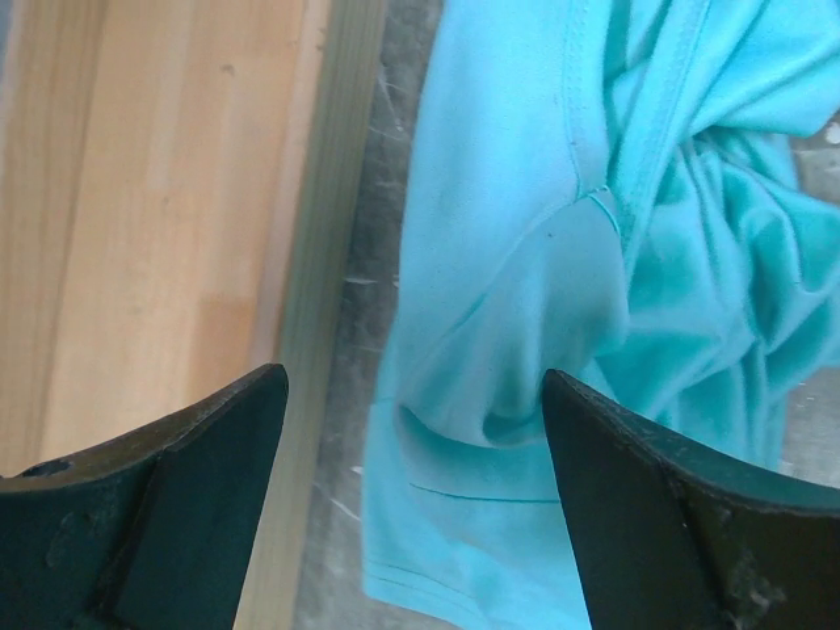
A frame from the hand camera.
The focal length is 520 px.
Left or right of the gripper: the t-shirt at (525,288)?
Right
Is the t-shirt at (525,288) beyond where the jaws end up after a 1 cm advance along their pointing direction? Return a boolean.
True
